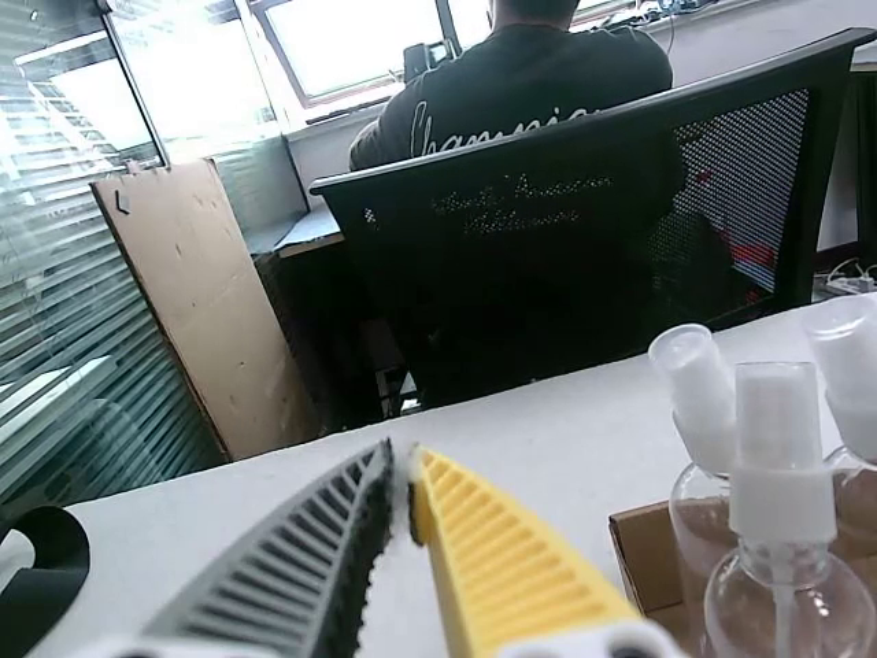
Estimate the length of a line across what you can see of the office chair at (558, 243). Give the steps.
True size: about 45.1 cm
Endpoints: (373, 297), (830, 166)
Size in the image = sqrt((830 - 373)^2 + (297 - 166)^2) = 475 px
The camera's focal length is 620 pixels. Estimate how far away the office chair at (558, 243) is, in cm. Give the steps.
Distance = focal length * true size / size in the image = 620 * 45.1 / 475 = 58.9 cm
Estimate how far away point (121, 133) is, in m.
1.149
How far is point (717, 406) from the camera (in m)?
0.169
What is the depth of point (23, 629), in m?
0.388
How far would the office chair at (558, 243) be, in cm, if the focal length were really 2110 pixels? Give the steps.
Distance = focal length * true size / size in the image = 2110 * 45.1 / 475 = 200.3 cm
